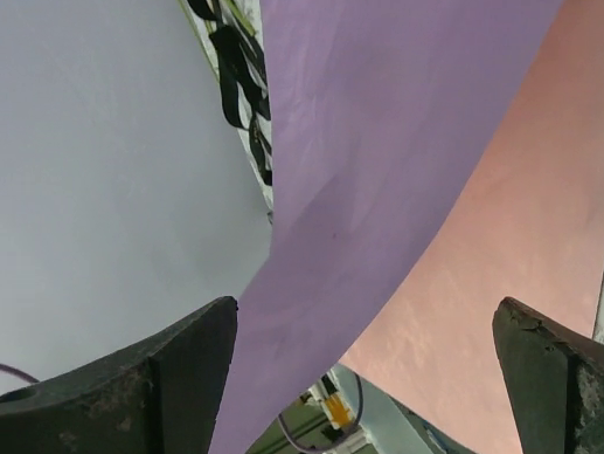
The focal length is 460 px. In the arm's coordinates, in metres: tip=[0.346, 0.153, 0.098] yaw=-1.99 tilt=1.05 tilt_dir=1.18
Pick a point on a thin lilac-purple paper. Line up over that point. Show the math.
Thin lilac-purple paper: at (463, 40)
Going straight down, the gripper lands at: (560, 206)
Error right in the picture ≈ -0.067 m
Error up in the picture ≈ 0.038 m
Picture right, in the arm's axes = (cos(yaw), sin(yaw)) = (cos(-1.99), sin(-1.99)) = (-0.407, -0.913)
Picture up, in the arm's axes = (-sin(yaw), cos(yaw)) = (0.913, -0.407)
Move = error right · picture right + error up · picture up = -0.067 · (-0.407, -0.913) + 0.038 · (0.913, -0.407) = (0.062, 0.046) m
New position = tip + move = (0.346, 0.153) + (0.062, 0.046) = (0.408, 0.199) m
Distance to move = √(0.062² + 0.046²) = 0.077 m
Lined up before the move (within 0.02 m)? 0.077 ≥ 0.02, so no
